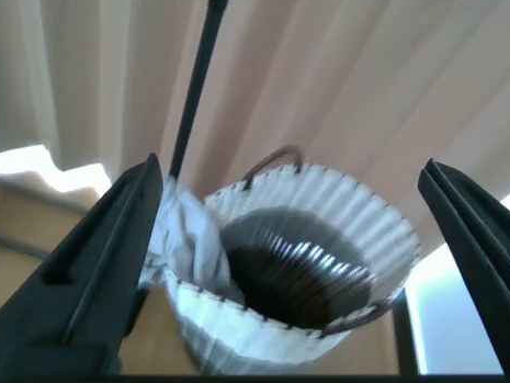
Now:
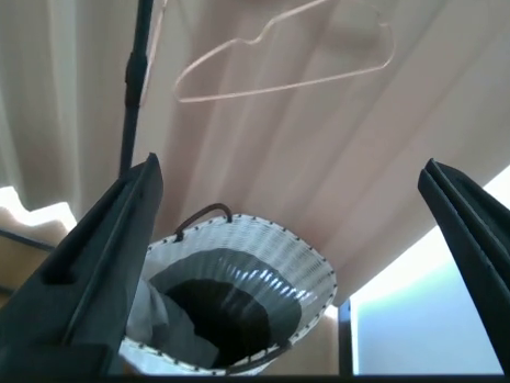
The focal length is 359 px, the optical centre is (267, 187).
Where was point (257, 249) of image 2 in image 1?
[322, 208]
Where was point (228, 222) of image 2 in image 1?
[297, 172]
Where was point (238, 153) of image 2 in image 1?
[301, 100]
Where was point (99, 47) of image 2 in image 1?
out of view
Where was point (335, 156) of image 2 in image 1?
[411, 102]
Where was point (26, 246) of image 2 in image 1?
[59, 209]
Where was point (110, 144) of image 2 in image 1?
[157, 91]
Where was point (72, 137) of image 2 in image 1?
[115, 84]
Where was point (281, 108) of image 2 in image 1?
[359, 40]
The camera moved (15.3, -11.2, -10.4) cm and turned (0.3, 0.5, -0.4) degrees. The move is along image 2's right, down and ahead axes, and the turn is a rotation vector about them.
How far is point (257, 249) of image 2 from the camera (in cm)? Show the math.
In image 1: (322, 208)
Lens distortion: small
Without the rotation = (322, 208) rotated by (-0.3, -0.5, 0.4) degrees = (319, 210)
Shift in x = 319 − 257 = 62 px
Pixels from centre = 319 − 267 = 52 px
Depth = (focal length × move right − pixels from centre × move ahead) ÷ shift = (359 × 15.3 − 52 × (-10.4)) ÷ 62 = (5492.7 − (-540.8)) ÷ 62 = 6033.5 ÷ 62 = 97.3 cm
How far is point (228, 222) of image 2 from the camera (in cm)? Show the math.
In image 1: (297, 172)
Lens distortion: small
Without the rotation = (297, 172) rotated by (-0.3, -0.5, 0.4) degrees = (294, 174)
Shift in x = 294 − 228 = 66 px
Pixels from centre = 294 − 267 = 27 px
Depth = (focal length × move right − pixels from centre × move ahead) ÷ shift = (359 × 15.3 − 27 × (-10.4)) ÷ 66 = (5492.7 − (-280.8)) ÷ 66 = 5773.5 ÷ 66 = 87.5 cm
